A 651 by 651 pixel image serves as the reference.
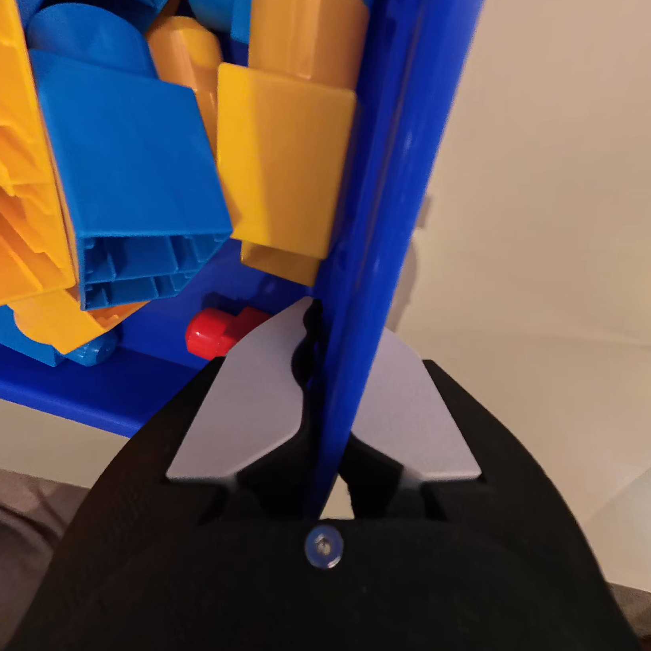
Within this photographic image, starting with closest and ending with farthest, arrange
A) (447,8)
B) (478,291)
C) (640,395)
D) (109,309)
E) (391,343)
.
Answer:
(447,8) → (391,343) → (109,309) → (478,291) → (640,395)

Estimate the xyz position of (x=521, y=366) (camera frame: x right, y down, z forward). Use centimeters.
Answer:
(14.5, 3.0, 23.5)

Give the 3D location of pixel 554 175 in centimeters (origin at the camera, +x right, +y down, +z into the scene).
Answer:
(12.5, -8.2, 17.3)

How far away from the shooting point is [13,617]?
1.098ft

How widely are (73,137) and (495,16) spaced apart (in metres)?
0.181

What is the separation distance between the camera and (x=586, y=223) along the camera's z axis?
0.183 metres

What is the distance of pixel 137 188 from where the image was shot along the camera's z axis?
0.075 meters

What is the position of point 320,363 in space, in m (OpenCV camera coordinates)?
(-0.001, 0.012, 0.099)

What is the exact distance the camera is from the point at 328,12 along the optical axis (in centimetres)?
7.8

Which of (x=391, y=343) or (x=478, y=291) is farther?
(x=478, y=291)

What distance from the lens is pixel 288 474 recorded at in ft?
0.236

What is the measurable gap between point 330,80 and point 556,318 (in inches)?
8.26

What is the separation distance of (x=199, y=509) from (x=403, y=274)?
7.05 inches

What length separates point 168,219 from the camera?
0.079 metres

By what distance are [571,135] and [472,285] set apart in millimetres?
91

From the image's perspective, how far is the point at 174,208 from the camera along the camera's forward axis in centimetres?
8.0

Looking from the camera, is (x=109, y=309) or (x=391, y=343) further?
(x=109, y=309)

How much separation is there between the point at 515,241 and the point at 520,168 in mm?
41

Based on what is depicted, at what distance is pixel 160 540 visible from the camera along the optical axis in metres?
0.055

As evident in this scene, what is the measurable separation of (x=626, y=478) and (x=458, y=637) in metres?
0.361

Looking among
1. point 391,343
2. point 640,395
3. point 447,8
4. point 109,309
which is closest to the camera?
point 447,8

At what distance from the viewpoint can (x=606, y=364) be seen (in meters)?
0.228

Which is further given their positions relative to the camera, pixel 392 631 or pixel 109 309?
pixel 109 309
